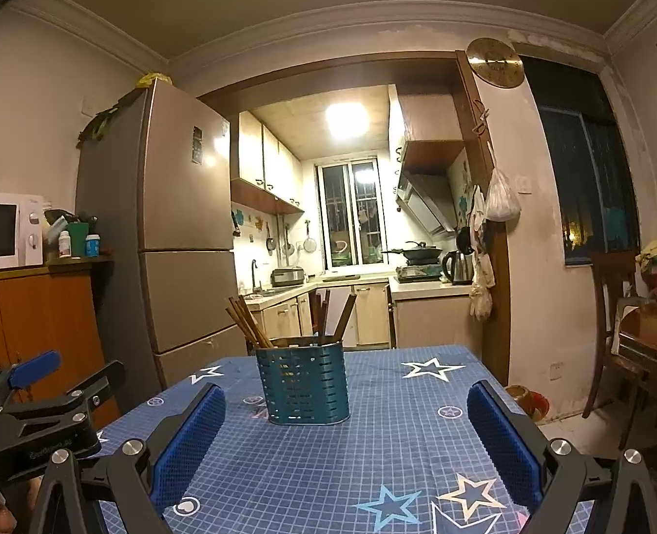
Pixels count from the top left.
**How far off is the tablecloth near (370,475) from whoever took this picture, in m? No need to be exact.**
Its depth is about 0.3 meters.

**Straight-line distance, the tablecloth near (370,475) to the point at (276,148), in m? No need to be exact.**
Somewhere around 2.9 meters.

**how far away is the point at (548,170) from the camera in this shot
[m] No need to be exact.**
I'd say 1.2 meters.

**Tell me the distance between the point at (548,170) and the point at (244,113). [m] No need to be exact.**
Somewhere around 2.1 meters.

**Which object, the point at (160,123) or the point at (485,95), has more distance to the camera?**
The point at (485,95), by depth.

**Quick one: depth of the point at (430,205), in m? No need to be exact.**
The camera is 2.2 meters from the point at (430,205).

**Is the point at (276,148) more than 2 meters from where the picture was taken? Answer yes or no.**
Yes

